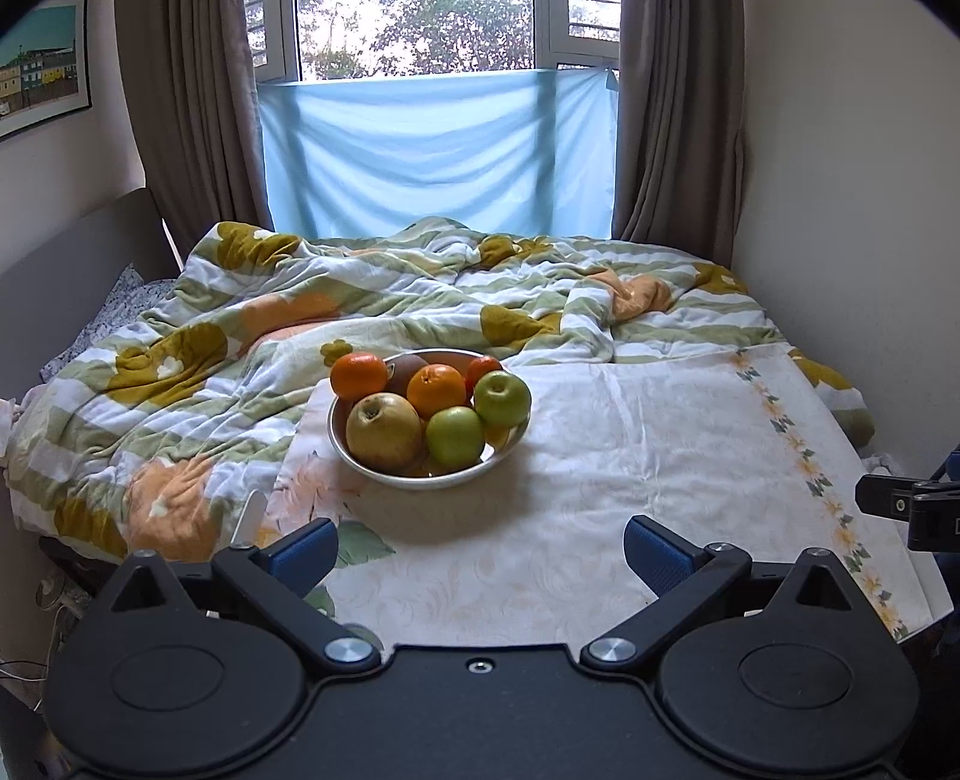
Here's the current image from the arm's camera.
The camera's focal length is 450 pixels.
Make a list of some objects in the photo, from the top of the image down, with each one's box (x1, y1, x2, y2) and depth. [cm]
1. brown curtain: [613, 0, 744, 266], 122.0 cm
2. light blue cloth: [259, 69, 617, 238], 135.8 cm
3. patterned pillow: [40, 265, 176, 382], 99.1 cm
4. orange fruit: [330, 353, 388, 402], 40.4 cm
5. orange fruit: [466, 356, 503, 397], 43.9 cm
6. orange fruit: [407, 364, 467, 419], 39.9 cm
7. green apple: [473, 371, 532, 428], 37.5 cm
8. green apple: [346, 392, 423, 473], 36.3 cm
9. green apple: [425, 406, 485, 469], 37.3 cm

